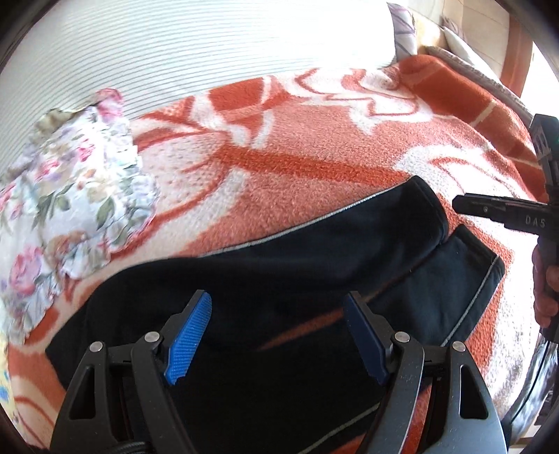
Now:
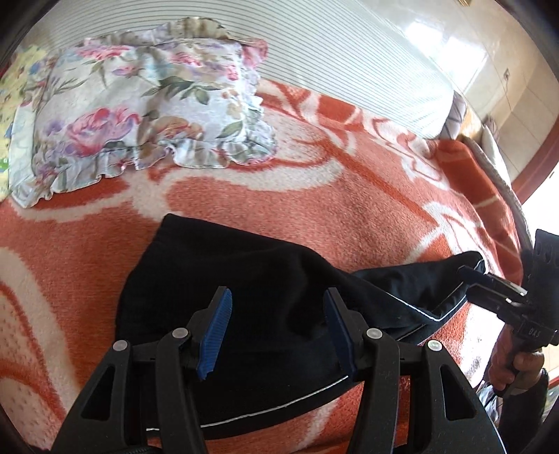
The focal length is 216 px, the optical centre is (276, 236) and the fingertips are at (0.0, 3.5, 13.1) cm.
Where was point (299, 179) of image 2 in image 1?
[185, 230]
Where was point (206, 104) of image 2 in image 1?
[69, 208]
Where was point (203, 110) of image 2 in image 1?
[70, 215]
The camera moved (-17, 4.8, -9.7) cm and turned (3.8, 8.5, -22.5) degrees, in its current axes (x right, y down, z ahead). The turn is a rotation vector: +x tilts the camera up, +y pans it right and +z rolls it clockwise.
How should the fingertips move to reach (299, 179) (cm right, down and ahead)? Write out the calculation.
In image 1: (185, 230)
Lens distortion: small
Without the rotation = (185, 230) rotated by (-3.8, -8.5, 22.5) degrees = (153, 201)
Disparity in x = 153 - 299 = -146 px
Pixels from centre = 153 - 276 = -123 px
Depth = (focal length * move right - pixels from centre * move ahead) / disparity = (216 * (-17) - (-123) * (-9.7)) / (-146) = (-3672 - 1193.1) / (-146) = -4865.1 / (-146) = 33.3 cm
Right of the camera ≈ 3.6 cm
Down from the camera ≈ -9.1 cm
Offset = (right, down, depth) - fingertips = (3.6, -9.1, 33.3) - (0.0, 3.5, 13.1) = (3.6, -12.6, 20.2) cm
If I closed now, would that point be between the fingertips? no
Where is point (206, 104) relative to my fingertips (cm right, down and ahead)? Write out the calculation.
In image 1: (69, 208)
Lens distortion: too large to triangulate
Depth by eye ≈ 24.8 cm
Right of the camera ≈ -9.8 cm
Down from the camera ≈ -18.3 cm
Offset = (right, down, depth) - fingertips = (-9.8, -18.3, 24.8) - (0.0, 3.5, 13.1) = (-9.8, -21.8, 11.7) cm
If I closed now, would that point be between the fingertips? no
